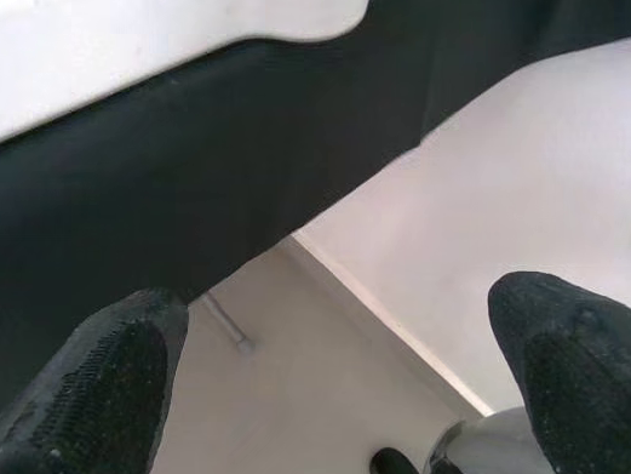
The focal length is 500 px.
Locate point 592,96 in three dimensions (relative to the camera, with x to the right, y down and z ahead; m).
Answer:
(0.225, -0.114, 0.404)

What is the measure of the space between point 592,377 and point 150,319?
2.68 inches

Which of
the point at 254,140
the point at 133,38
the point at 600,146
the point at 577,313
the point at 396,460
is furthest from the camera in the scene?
the point at 396,460

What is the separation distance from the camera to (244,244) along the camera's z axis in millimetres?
288

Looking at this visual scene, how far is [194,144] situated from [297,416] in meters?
0.68

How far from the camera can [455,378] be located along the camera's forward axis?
0.78 metres

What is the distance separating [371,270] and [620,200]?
40.2 cm

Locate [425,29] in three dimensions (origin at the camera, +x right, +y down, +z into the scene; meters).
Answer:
(0.060, -0.113, 0.272)

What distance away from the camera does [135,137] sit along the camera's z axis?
0.19 m

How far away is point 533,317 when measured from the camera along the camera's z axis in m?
0.08

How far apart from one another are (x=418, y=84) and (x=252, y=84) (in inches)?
5.09

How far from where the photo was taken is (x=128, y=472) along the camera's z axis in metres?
0.07

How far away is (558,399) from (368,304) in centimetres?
74.8

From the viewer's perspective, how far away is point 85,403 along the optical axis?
0.210 ft

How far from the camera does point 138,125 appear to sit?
19.1 cm

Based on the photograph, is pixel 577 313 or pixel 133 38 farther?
pixel 133 38

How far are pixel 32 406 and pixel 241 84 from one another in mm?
174

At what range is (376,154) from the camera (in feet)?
1.07

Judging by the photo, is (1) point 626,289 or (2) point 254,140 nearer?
(2) point 254,140

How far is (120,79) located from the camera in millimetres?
179

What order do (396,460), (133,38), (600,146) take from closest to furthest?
(133,38) < (600,146) < (396,460)

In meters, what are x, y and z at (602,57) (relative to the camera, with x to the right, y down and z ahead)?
(0.221, -0.138, 0.385)
